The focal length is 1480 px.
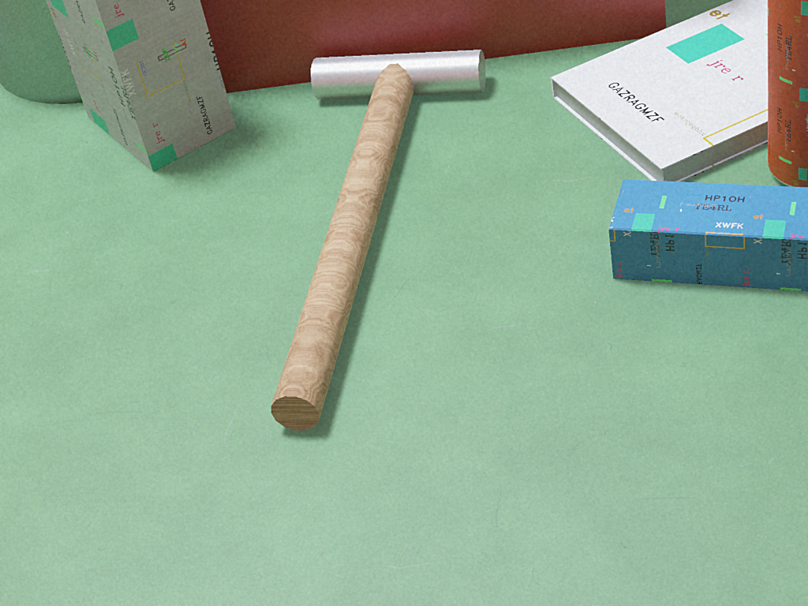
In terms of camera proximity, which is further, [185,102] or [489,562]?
[185,102]

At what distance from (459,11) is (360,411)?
0.325 metres

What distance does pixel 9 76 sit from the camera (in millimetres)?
1034

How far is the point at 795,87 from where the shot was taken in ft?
2.562

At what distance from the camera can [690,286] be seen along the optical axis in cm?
78.3

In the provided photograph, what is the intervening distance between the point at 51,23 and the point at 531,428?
18.23 inches

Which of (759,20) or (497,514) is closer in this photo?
(497,514)

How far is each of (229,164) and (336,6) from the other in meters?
0.125

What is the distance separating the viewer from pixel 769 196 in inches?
30.39

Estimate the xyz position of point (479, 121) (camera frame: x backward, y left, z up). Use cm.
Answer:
(-93.0, -4.7, 11.4)

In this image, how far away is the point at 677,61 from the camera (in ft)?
3.003

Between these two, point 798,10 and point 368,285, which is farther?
point 368,285

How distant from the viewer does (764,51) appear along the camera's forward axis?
908 millimetres

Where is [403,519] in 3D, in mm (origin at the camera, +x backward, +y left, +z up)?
(-694, 0, -101)

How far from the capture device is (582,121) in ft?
2.985

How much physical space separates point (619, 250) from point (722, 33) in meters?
0.223

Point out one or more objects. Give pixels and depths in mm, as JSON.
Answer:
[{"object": "hammer", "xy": [358, 206], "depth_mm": 842}]

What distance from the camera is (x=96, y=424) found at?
0.777m
